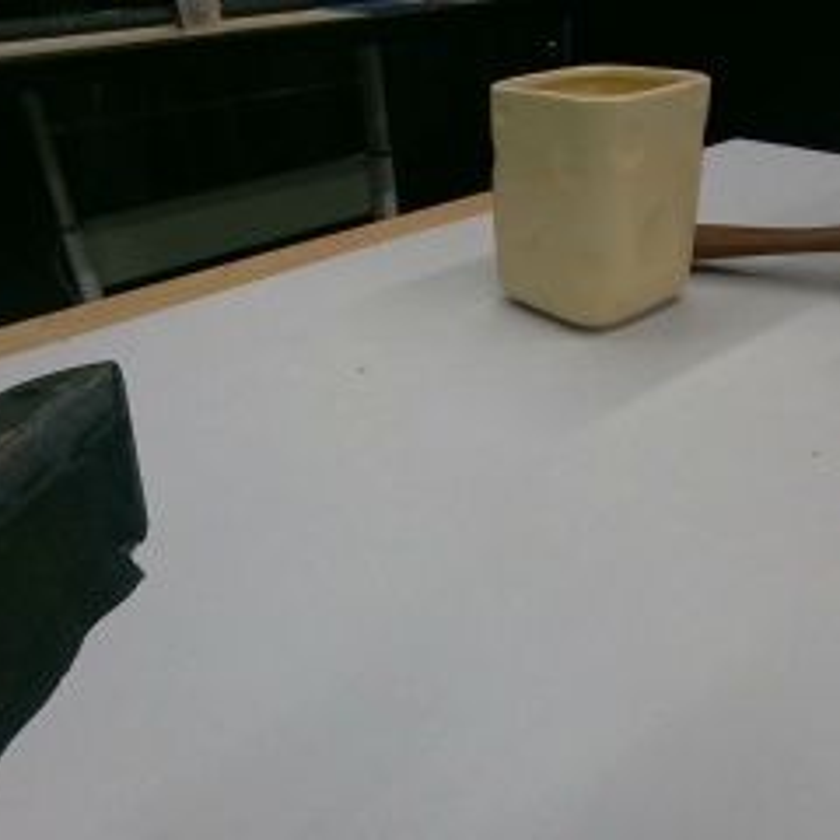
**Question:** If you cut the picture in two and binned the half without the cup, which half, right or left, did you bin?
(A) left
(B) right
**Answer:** A

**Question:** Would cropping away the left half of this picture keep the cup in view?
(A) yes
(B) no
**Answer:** A

